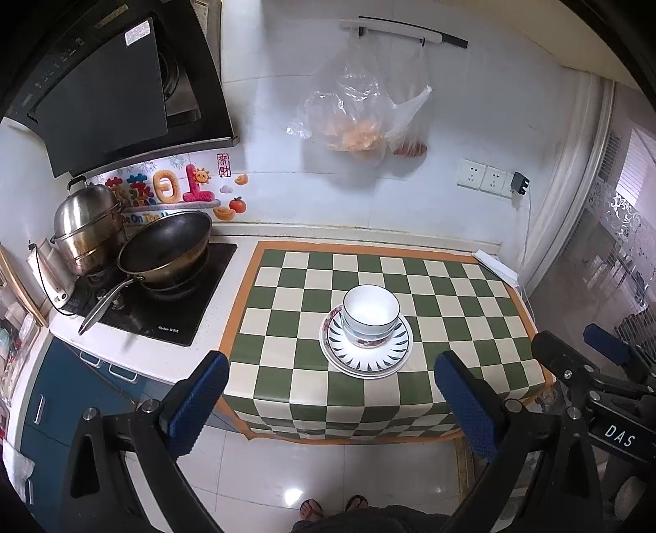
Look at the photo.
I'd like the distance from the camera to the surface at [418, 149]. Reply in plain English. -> Measured from the camera, the surface at [418, 149] is 23.7 inches away.
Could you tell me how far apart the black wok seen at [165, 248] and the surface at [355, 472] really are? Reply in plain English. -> In the real scene, the black wok seen at [165, 248] and the surface at [355, 472] are separated by 48.6 inches, point to point.
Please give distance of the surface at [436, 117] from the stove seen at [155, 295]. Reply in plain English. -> Measured point to point, the surface at [436, 117] and the stove seen at [155, 295] are 38.3 inches apart.
